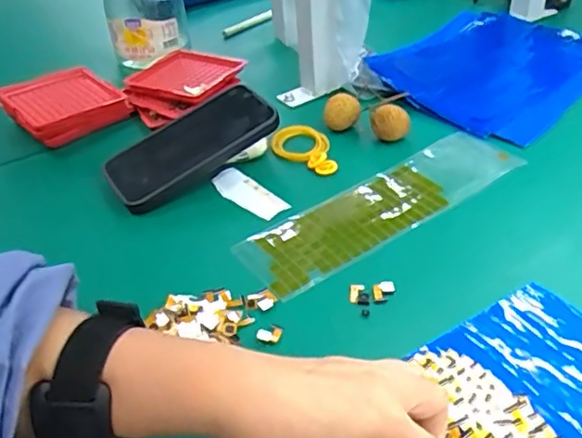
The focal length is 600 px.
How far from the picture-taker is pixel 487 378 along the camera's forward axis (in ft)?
1.220

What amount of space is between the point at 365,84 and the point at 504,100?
0.490ft

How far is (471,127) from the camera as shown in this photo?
1.965ft

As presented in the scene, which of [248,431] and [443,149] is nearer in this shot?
[248,431]

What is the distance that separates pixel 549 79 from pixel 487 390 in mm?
446

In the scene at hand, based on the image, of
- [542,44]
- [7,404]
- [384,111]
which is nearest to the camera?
[7,404]

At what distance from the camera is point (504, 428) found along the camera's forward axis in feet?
1.130

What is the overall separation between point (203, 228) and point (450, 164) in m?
0.231

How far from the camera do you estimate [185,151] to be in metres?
0.550

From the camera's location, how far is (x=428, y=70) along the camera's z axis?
684 mm

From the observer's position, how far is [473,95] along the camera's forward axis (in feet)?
2.125

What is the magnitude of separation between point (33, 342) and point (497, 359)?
0.904 ft

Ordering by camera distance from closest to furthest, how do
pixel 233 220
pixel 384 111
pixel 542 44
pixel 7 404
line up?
pixel 7 404 → pixel 233 220 → pixel 384 111 → pixel 542 44

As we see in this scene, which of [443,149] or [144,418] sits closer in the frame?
[144,418]

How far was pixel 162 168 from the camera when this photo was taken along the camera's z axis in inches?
20.90

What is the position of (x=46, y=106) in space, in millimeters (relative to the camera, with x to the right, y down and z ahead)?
(-271, -125, 666)

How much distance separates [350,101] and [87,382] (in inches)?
16.37

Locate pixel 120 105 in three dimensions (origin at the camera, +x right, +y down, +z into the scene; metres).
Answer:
(-0.179, -0.119, 0.632)

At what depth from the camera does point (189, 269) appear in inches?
20.53

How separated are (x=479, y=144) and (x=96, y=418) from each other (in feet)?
1.426

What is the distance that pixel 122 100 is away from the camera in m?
0.630

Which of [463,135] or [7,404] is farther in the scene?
[463,135]

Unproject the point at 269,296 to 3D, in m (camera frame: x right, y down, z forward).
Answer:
(-0.016, 0.056, 0.432)
